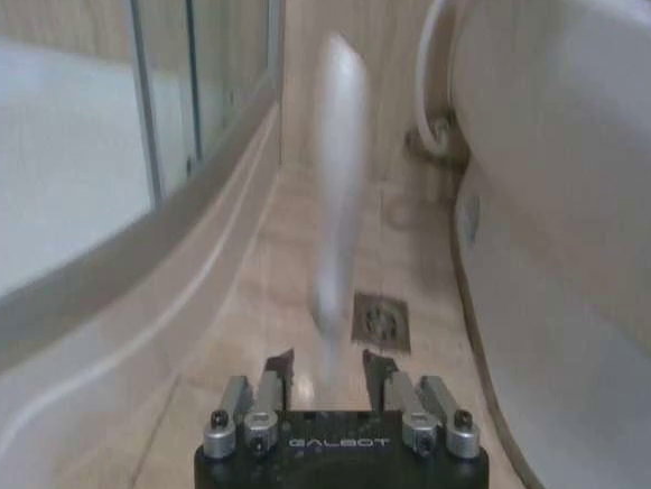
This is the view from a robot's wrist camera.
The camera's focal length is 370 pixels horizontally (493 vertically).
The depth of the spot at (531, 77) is 16.7in.
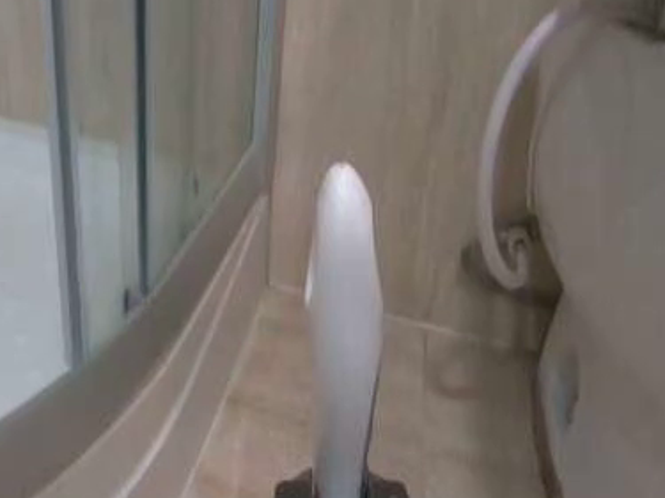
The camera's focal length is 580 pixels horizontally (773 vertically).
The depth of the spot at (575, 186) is 23.0in.
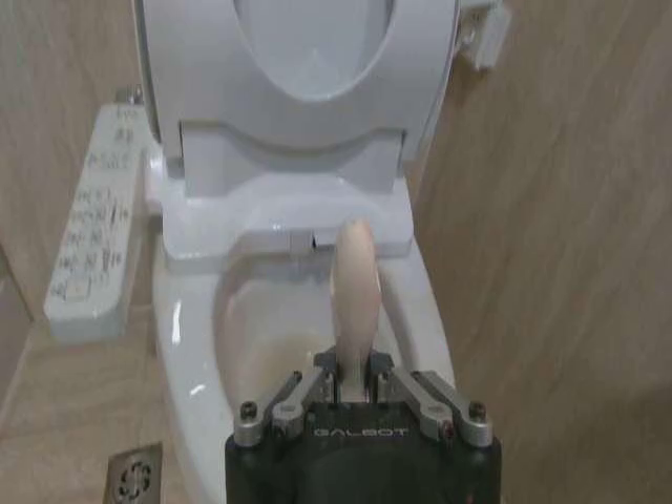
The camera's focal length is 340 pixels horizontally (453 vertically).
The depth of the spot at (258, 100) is 16.7in.
